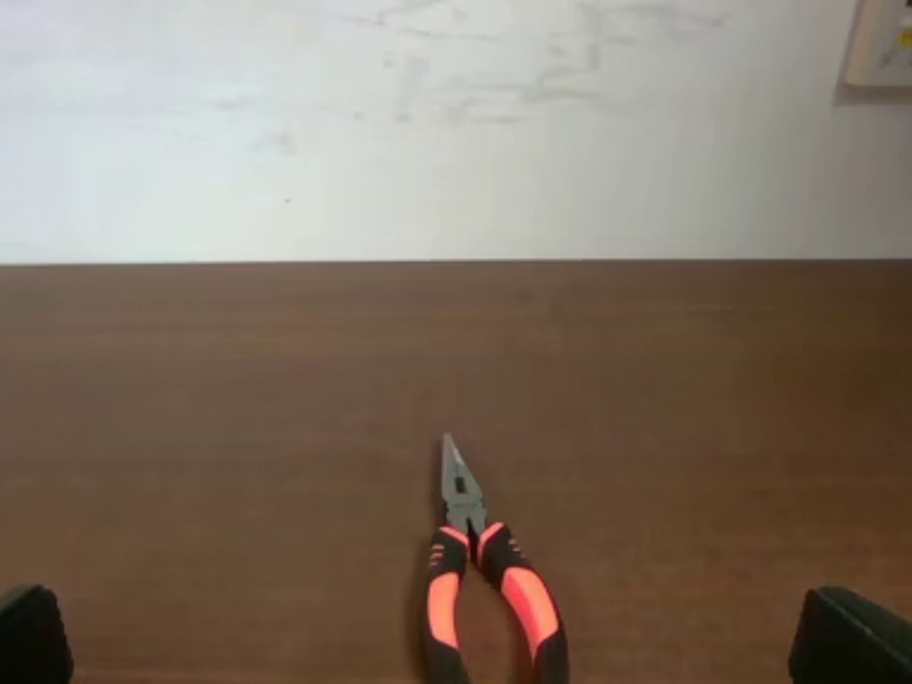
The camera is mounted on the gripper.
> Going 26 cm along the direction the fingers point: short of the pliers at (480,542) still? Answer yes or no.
No
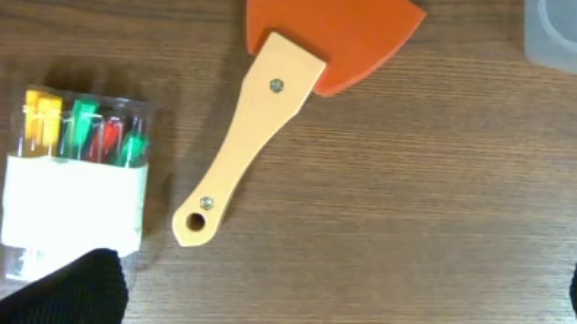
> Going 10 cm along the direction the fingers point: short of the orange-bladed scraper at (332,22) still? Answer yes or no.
Yes
